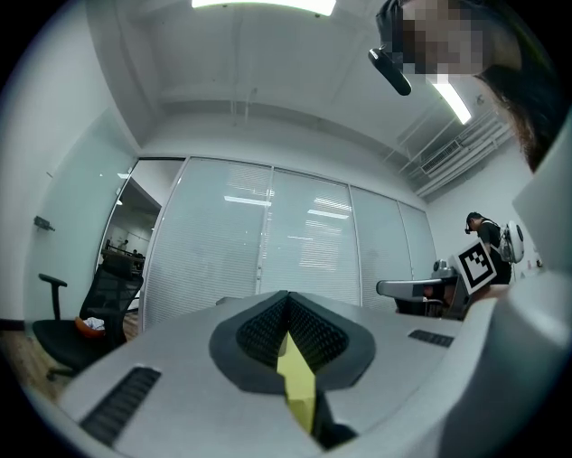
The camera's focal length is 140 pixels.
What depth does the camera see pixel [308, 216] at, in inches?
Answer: approximately 59 in
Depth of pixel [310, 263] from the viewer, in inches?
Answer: approximately 52 in
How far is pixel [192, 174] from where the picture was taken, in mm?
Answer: approximately 1373 mm
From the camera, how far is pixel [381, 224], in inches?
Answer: approximately 67 in
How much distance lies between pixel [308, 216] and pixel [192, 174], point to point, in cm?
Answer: approximately 146 cm
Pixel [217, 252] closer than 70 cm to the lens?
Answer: no
